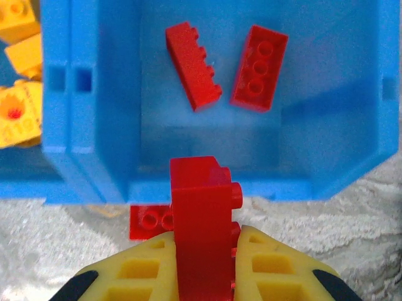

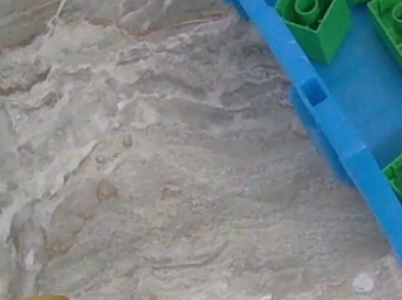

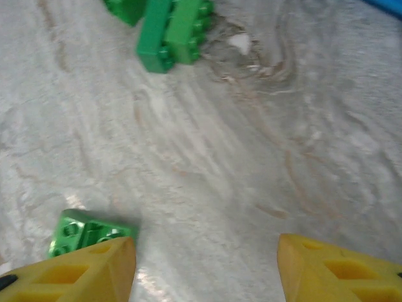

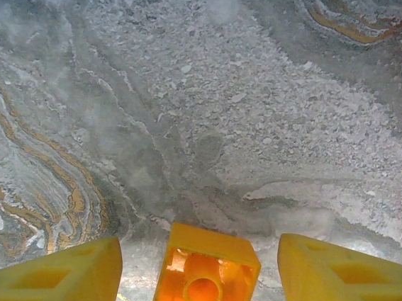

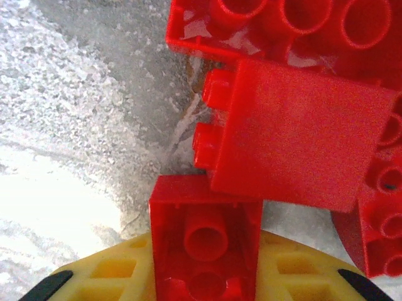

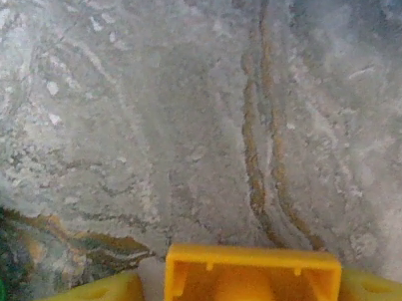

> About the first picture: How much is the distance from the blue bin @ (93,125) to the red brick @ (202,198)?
Estimated: 61 mm.
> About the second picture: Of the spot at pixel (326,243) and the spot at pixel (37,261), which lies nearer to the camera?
That's the spot at pixel (326,243).
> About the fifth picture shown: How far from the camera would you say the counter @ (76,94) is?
Its depth is about 81 mm.
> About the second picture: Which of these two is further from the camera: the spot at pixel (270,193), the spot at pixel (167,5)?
The spot at pixel (167,5) is further away.
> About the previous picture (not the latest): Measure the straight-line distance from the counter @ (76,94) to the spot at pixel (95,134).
The distance is about 15 mm.
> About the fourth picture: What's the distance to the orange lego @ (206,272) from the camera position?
Looks like 93 mm.
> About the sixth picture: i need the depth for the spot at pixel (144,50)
Looks like 87 mm.
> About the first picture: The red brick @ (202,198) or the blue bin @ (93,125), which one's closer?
The red brick sits closer.
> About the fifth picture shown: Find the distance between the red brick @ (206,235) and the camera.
About 76 mm from the camera.
